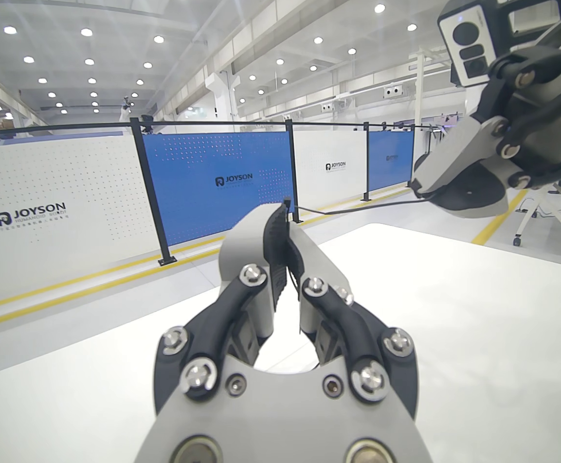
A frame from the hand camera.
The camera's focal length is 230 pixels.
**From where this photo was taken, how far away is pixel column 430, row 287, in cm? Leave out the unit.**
42.0

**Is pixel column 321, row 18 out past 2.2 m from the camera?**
Yes

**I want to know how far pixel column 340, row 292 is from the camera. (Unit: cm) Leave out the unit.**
9.1

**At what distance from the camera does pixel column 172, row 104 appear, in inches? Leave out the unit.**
246.5

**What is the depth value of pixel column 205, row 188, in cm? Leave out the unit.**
211.5

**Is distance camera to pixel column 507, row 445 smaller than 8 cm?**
No

